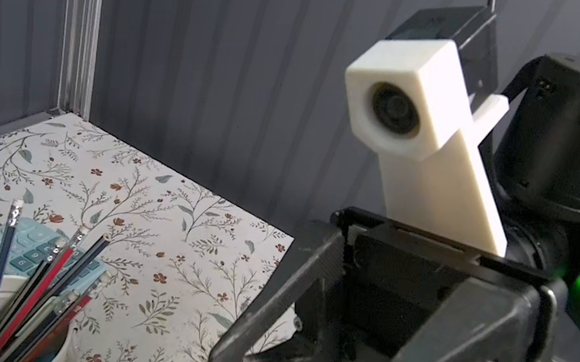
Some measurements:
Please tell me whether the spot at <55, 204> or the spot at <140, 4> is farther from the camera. spot at <140, 4>
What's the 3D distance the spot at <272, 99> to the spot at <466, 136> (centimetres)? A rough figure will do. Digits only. 54
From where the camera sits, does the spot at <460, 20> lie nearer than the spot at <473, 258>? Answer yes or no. Yes
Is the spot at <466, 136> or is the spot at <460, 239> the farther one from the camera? spot at <460, 239>
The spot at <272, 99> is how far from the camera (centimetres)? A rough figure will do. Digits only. 68
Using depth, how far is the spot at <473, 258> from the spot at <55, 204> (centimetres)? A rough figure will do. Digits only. 53
